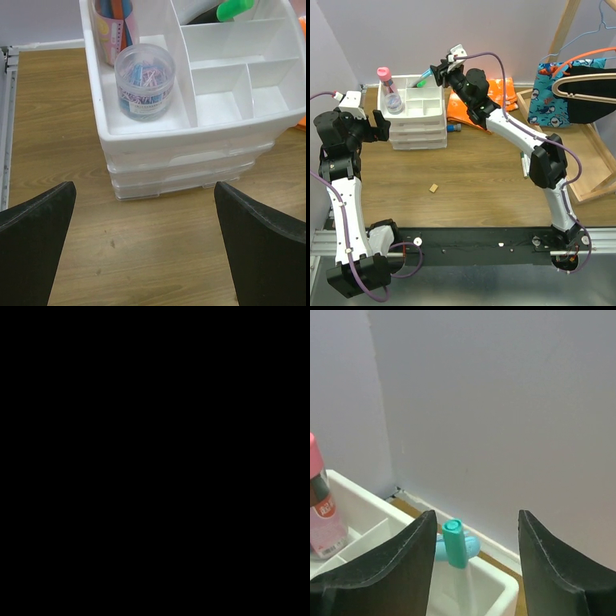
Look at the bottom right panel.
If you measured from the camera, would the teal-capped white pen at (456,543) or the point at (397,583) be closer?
The point at (397,583).

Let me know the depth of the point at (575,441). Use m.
0.402 m.

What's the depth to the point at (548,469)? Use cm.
44.9 cm.

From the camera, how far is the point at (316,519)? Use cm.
28.1 cm.

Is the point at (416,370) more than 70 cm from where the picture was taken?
Nope.

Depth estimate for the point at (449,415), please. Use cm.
54.5 cm.

